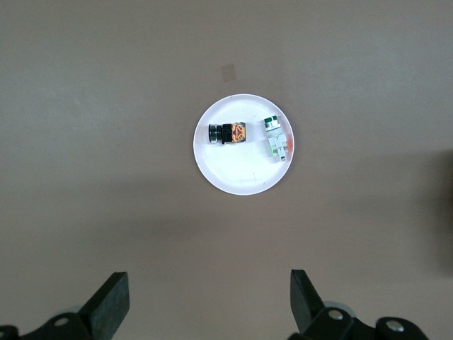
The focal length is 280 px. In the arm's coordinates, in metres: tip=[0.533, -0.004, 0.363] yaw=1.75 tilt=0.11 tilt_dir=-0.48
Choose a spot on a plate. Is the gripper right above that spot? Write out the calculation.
Plate: at (244, 168)
Spot straight below the gripper: (236, 171)
Error right in the image ≈ 0.014 m
Error up in the image ≈ 0.007 m
Image right, in the arm's axes = (cos(yaw), sin(yaw)) = (cos(1.75), sin(1.75)) = (-0.178, 0.984)
Image up, in the arm's axes = (-sin(yaw), cos(yaw)) = (-0.984, -0.178)
Move = error right · image right + error up · image up = 0.014 · (-0.178, 0.984) + 0.007 · (-0.984, -0.178) = (-0.009, 0.013) m
New position = tip + move = (0.533, -0.004) + (-0.009, 0.013) = (0.524, 0.009) m
Distance to move = √((-0.009)² + 0.013²) = 0.016 m
Lined up (within 0.02 m)? 0.016 < 0.02, so yes
